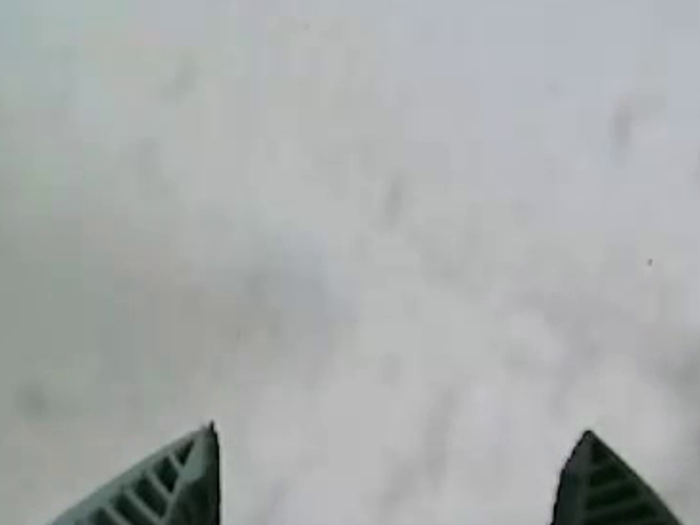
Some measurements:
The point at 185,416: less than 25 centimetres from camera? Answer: Yes.
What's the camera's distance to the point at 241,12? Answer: 19.7 centimetres.
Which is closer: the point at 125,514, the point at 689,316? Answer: The point at 125,514.
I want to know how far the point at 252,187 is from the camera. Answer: 18.9 centimetres.
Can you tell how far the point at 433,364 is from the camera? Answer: 18.4 centimetres.
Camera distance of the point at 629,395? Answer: 18.6 centimetres.
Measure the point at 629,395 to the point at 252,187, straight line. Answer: 9.0 centimetres.
